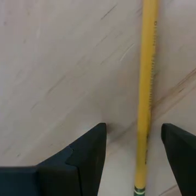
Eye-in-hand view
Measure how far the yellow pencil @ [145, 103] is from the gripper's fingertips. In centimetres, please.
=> 2.2 cm
